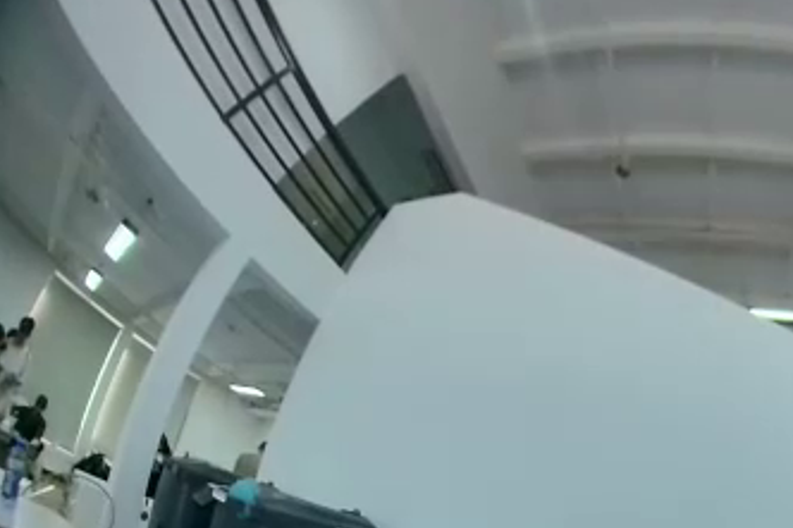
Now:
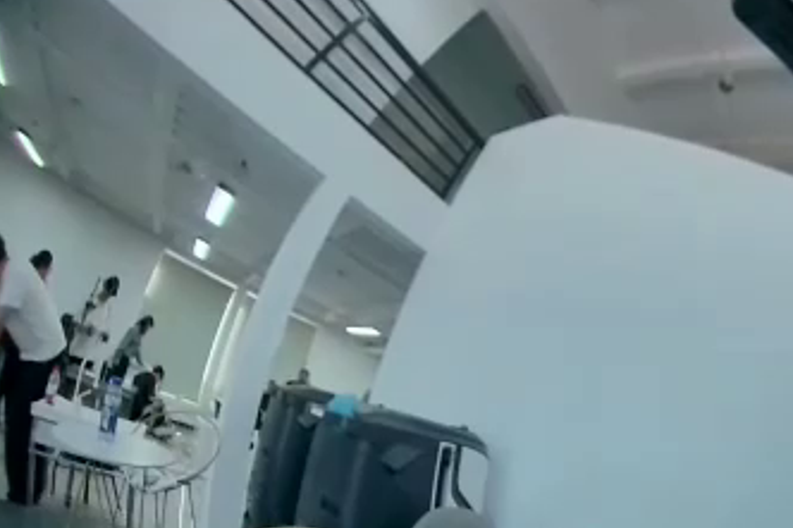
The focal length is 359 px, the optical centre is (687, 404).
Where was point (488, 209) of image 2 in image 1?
[386, 283]
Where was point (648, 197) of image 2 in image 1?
[538, 287]
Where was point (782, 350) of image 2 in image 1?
[655, 434]
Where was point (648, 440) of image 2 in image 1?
[535, 522]
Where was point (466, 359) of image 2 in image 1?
[358, 439]
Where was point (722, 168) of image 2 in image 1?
[607, 262]
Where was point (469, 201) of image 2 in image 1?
[367, 272]
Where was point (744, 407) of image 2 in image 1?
[622, 488]
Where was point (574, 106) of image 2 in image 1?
[477, 180]
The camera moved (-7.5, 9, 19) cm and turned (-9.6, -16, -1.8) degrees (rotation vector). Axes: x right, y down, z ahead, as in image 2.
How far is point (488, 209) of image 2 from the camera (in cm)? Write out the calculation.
Same point in image 1: (386, 283)
Lens distortion: too large to triangulate
Depth: about 213.3 cm
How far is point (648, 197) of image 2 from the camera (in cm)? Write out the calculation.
Same point in image 1: (538, 287)
Lens distortion: too large to triangulate
Depth: about 182.9 cm
